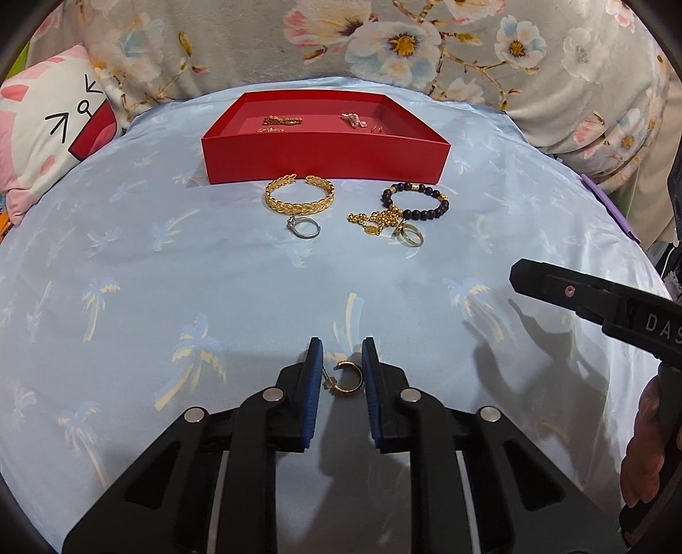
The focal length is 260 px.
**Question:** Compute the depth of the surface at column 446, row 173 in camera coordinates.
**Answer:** It's roughly 0.288 m from the lens.

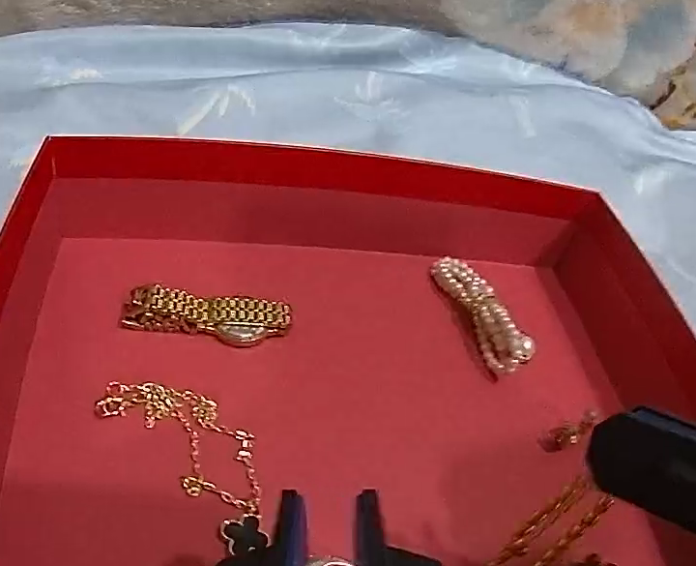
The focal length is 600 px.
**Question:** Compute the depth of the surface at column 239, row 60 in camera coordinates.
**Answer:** It's roughly 0.331 m from the lens.

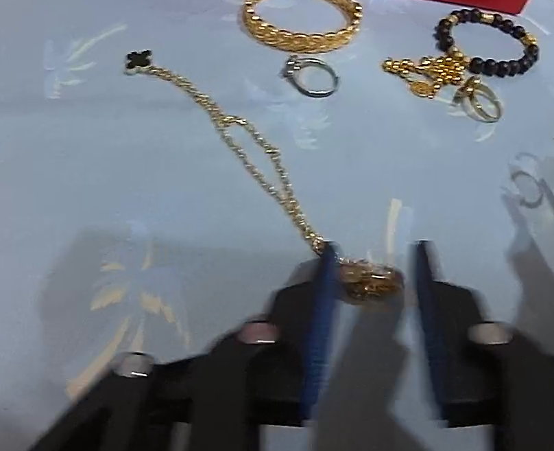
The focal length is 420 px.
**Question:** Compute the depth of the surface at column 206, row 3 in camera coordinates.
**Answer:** It's roughly 0.193 m from the lens.

